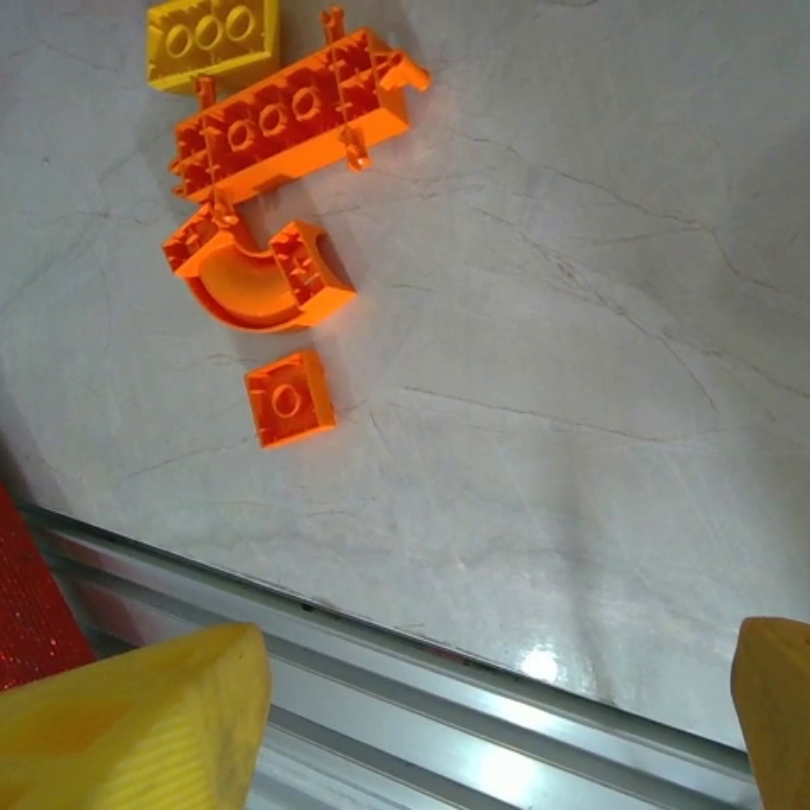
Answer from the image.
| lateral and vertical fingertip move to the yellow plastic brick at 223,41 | left: 4 inches, up: 3 inches |
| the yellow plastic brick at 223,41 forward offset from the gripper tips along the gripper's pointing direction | 9 inches |
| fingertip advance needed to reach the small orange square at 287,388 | 7 inches |
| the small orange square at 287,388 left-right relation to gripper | left |
